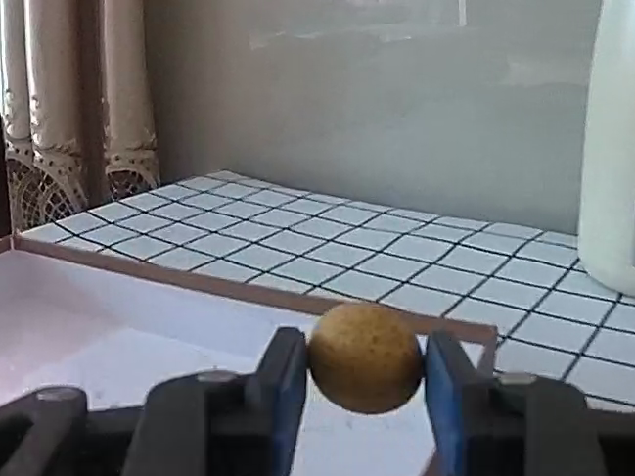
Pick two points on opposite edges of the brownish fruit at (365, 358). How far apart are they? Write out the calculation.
True size ≈ 2.1 cm
Opposite edges: (365, 303), (365, 413)
Size in the image = 413 − 303 = 110 px
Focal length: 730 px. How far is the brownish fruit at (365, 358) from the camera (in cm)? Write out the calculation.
Distance from the camera = focal length × true size ÷ size in the image = 730 × 2.1 ÷ 110 = 13.9 cm
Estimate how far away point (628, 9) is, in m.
0.456
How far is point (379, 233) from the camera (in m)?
0.623
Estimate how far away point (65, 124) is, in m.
0.794
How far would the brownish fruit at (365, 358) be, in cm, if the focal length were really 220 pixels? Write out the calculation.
Distance from the camera = focal length × true size ÷ size in the image = 220 × 2.1 ÷ 110 = 4.2 cm
